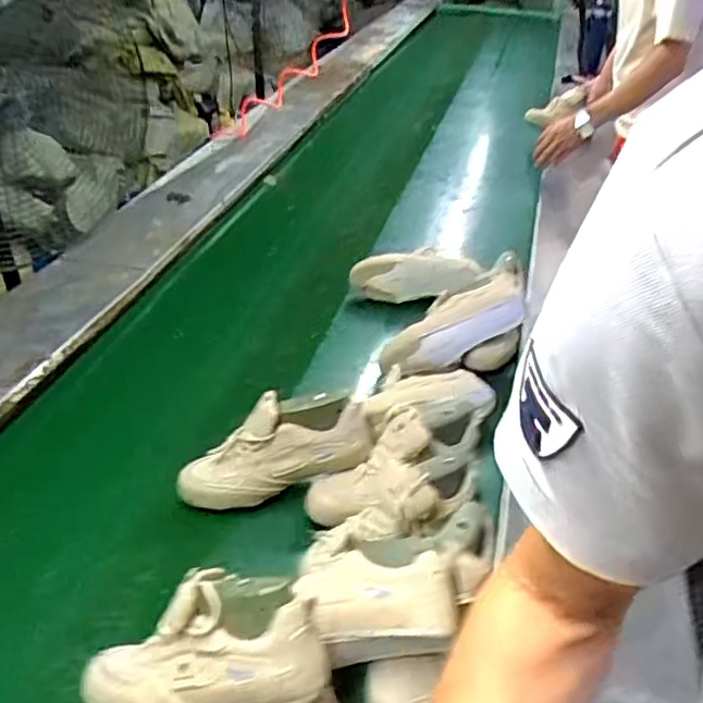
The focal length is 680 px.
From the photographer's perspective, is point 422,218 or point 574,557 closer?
point 574,557

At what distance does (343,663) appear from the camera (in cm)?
75.0

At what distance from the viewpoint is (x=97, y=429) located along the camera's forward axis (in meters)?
1.116

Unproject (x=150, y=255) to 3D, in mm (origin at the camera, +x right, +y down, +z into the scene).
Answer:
(-457, -219, 1544)

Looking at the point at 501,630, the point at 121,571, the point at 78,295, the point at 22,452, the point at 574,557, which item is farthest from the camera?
the point at 78,295

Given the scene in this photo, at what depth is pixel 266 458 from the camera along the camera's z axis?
926 mm

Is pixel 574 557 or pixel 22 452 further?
pixel 22 452

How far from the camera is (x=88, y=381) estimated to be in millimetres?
1166

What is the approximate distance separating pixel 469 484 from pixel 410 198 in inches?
39.78

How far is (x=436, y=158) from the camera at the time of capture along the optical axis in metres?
2.212

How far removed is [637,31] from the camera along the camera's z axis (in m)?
1.764

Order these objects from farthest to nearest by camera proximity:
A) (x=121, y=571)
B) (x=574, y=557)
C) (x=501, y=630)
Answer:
1. (x=121, y=571)
2. (x=501, y=630)
3. (x=574, y=557)

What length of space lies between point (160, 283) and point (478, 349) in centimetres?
68.8

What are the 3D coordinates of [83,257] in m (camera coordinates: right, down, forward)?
(-0.589, -0.207, 1.489)

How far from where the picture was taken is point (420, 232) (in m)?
1.711

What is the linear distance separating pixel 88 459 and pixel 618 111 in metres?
1.509

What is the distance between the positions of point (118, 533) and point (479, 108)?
2243 millimetres

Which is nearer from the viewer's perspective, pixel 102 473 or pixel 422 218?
pixel 102 473

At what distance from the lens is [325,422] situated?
3.061 ft

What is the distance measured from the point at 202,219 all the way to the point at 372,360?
2.084 ft

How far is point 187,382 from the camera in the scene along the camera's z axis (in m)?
1.227

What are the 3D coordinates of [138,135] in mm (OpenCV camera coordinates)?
(-814, -827, 2595)

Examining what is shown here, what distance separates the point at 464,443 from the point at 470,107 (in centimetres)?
191.3
